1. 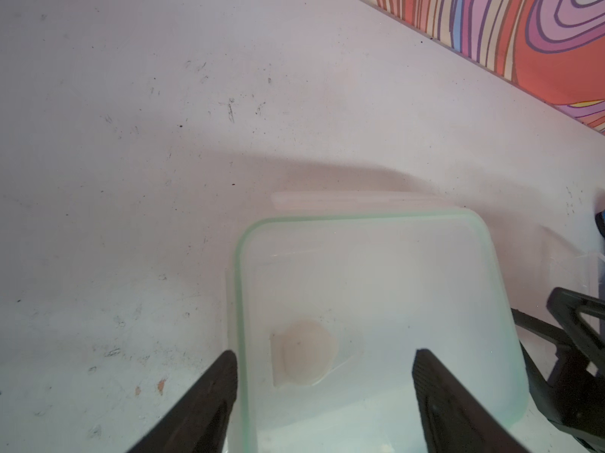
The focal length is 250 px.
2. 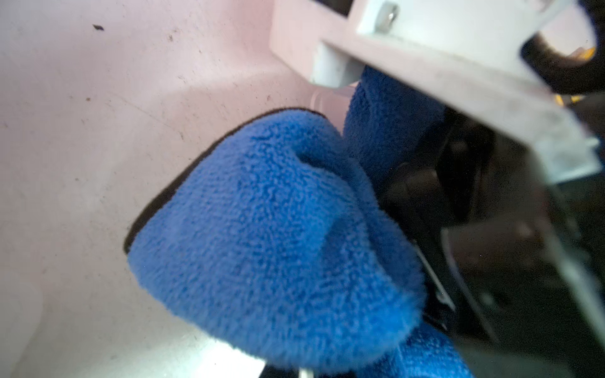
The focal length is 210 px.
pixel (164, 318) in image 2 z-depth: 111 mm.
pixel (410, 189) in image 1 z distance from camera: 263 mm.
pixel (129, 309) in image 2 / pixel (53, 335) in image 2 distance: 29 mm.
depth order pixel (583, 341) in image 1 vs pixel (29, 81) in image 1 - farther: Pixel (29, 81) in image 1.
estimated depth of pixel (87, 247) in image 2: 103 mm.
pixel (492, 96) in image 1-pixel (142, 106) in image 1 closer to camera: Pixel (142, 106) in image 1.
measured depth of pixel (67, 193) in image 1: 180 mm.
